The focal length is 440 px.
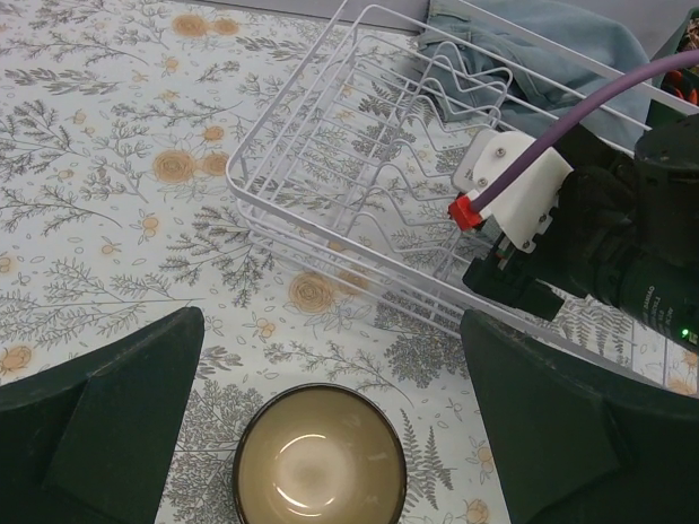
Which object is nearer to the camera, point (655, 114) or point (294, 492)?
point (294, 492)

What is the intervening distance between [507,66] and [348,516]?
0.457 meters

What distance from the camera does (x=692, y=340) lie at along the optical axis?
227 mm

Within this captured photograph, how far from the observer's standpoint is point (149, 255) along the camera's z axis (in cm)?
37.8

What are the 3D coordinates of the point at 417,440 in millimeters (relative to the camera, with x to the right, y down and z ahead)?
(55, 145, 358)

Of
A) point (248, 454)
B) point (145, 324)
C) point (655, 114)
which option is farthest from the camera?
point (655, 114)

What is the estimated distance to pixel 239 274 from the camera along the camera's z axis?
38.8cm

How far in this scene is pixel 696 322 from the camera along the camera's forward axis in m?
0.221

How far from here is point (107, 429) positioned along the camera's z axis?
0.286 ft

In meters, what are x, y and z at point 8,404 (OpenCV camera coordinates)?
(-0.053, 0.022, 0.066)

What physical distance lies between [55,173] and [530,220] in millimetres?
402

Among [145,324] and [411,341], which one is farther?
[411,341]

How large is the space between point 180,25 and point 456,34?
315 mm

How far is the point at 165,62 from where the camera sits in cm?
47.7

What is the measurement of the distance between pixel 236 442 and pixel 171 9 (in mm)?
488

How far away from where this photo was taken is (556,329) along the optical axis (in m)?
0.431

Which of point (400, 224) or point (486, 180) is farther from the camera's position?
point (400, 224)

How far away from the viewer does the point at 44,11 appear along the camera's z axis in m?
0.474

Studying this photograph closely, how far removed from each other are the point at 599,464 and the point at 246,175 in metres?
0.402

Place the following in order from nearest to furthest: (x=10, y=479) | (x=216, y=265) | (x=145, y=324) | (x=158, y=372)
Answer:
(x=10, y=479), (x=158, y=372), (x=145, y=324), (x=216, y=265)

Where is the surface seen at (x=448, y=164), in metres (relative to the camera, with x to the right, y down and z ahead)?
(0.110, -0.108, 0.495)

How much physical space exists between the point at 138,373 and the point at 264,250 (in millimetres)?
306

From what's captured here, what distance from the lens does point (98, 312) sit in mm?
349
